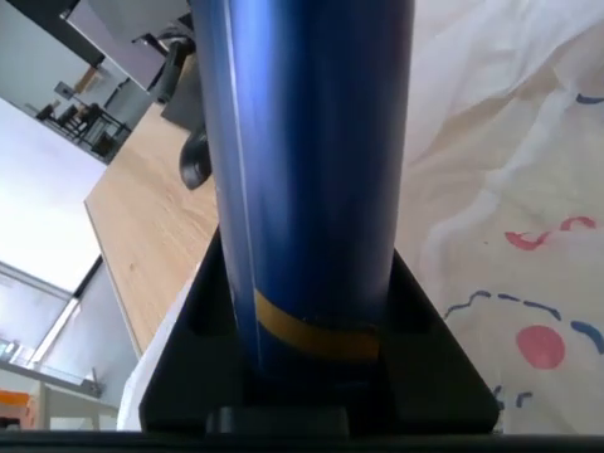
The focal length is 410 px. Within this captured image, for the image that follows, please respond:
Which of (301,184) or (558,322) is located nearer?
(301,184)

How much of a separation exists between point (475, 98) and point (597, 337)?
104 millimetres

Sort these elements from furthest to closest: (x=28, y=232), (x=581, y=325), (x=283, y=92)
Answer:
1. (x=28, y=232)
2. (x=581, y=325)
3. (x=283, y=92)

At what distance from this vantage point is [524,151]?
0.174m

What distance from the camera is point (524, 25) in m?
0.167

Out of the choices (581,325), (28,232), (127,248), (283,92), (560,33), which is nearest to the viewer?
(283,92)

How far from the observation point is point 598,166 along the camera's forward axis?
0.158 metres

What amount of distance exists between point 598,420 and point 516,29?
0.463 ft

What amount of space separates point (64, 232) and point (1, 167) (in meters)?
0.606

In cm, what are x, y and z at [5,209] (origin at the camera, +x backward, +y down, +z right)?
(-267.9, -12.0, -208.3)

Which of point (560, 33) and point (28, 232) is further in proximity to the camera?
point (28, 232)

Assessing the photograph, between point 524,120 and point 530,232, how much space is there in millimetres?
50

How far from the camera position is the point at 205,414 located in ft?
0.204

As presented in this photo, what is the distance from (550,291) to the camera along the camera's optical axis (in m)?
0.140

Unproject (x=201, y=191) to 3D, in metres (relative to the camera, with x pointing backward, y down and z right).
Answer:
(-0.384, -0.033, -0.096)

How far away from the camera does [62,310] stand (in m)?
2.972

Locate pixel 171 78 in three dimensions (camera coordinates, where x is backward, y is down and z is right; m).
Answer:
(-0.666, -0.248, -0.219)

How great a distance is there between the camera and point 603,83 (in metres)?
0.161

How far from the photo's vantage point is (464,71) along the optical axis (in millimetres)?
180

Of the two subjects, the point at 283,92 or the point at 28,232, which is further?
the point at 28,232

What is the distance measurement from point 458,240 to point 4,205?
3.299 metres

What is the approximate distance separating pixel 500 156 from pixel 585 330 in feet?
0.259

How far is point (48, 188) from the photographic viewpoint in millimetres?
2813
